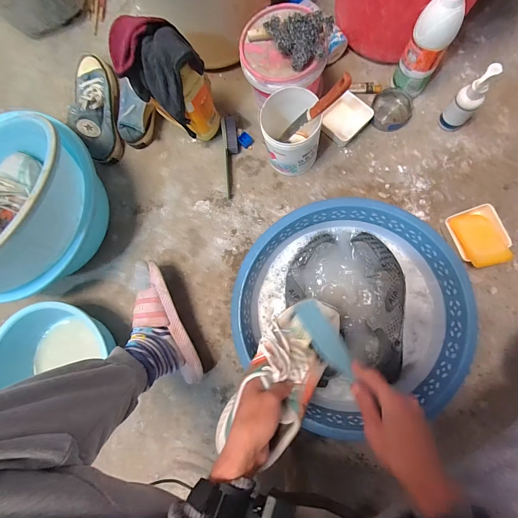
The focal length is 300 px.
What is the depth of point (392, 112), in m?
0.598
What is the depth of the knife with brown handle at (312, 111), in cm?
51.3
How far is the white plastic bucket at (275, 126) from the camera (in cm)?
56.7
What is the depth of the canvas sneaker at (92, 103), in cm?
67.3
